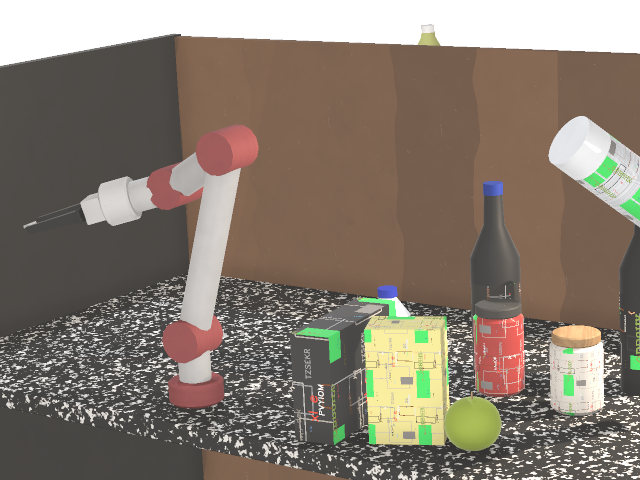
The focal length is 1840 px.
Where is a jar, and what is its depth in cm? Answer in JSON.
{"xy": [499, 347], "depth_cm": 269.6}
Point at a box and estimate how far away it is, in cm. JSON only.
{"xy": [407, 379], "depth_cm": 251.1}
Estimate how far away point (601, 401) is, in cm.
262.6
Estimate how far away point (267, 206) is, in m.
3.422
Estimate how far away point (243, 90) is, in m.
3.397
